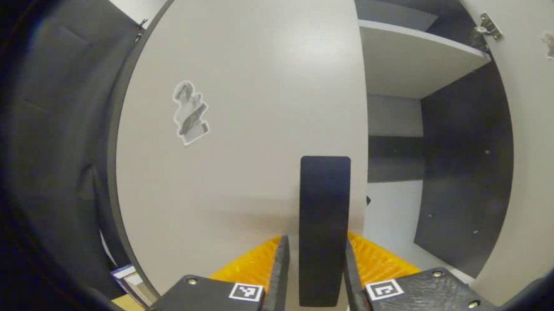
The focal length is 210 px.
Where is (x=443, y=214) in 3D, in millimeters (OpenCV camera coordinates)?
(371, 170, 327)

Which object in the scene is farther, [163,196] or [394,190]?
[394,190]

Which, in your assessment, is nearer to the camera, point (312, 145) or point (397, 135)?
point (312, 145)

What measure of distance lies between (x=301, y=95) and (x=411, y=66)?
0.264 metres

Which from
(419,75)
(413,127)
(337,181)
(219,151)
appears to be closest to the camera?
(337,181)

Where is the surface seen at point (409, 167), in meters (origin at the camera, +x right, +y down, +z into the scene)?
(0.342, 0.044, 0.445)

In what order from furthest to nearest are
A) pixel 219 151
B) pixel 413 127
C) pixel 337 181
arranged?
pixel 413 127 → pixel 219 151 → pixel 337 181

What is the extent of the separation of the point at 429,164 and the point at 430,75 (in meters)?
0.264

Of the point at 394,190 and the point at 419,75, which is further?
the point at 394,190

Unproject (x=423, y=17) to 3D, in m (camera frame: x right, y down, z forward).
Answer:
(0.324, -0.358, 0.261)

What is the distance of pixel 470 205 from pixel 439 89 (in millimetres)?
306

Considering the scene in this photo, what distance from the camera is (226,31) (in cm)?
16.9

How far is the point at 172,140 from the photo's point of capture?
0.171 m

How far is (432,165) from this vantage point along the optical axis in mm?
387

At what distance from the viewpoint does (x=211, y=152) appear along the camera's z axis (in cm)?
16.4

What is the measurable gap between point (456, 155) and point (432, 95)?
0.185 meters

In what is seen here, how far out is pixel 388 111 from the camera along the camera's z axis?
17.52 inches

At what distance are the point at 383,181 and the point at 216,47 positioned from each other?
0.482 m

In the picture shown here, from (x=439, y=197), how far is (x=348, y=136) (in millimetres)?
406

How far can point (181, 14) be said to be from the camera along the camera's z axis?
18.3cm

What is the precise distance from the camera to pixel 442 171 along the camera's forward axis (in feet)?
1.136

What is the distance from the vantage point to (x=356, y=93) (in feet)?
0.485

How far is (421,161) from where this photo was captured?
438 mm
